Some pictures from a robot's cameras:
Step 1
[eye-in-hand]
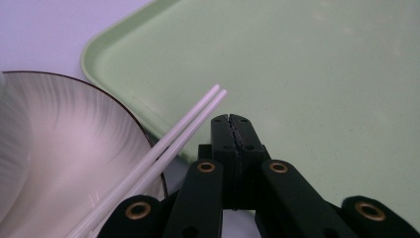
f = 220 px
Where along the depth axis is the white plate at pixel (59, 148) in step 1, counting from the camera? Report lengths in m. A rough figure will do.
0.13 m
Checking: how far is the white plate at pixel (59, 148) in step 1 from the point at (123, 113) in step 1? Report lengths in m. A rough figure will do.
0.05 m
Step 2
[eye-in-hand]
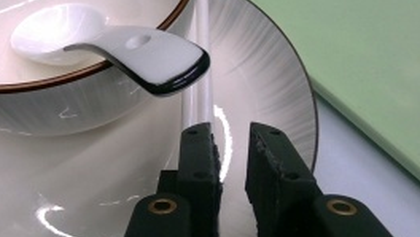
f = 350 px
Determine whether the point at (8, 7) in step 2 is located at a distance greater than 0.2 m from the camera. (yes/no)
no
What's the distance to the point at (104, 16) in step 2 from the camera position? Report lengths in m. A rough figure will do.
0.17 m
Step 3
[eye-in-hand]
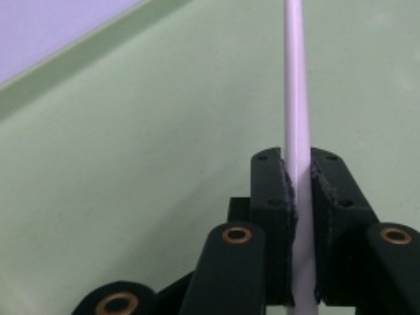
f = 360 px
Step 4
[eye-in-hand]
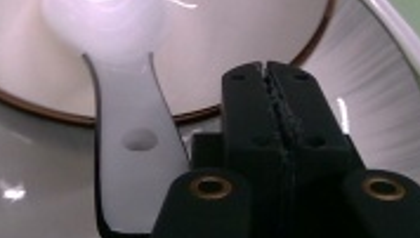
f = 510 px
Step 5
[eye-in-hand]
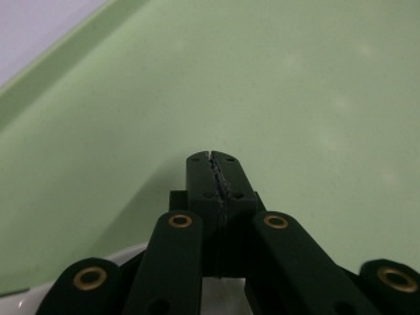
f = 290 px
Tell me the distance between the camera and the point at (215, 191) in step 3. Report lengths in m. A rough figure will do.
0.15 m
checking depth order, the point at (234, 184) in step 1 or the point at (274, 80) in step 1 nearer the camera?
the point at (234, 184) in step 1
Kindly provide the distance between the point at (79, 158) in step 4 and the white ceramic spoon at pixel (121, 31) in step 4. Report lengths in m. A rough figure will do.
0.05 m
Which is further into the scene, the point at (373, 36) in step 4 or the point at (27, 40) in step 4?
the point at (373, 36) in step 4
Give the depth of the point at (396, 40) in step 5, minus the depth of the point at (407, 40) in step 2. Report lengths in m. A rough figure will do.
-0.04 m
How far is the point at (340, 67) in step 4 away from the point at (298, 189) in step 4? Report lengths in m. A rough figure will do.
0.13 m
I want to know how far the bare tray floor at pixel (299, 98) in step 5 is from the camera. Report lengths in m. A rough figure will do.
0.15 m
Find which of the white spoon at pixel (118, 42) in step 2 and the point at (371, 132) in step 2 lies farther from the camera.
the point at (371, 132) in step 2
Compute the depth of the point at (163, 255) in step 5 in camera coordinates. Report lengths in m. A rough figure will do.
0.06 m
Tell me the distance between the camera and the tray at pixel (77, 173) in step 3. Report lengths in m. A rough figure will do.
0.16 m
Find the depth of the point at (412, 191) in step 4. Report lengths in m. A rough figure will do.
0.07 m
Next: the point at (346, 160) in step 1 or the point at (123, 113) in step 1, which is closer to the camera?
the point at (123, 113) in step 1
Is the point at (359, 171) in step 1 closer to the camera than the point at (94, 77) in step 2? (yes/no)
no
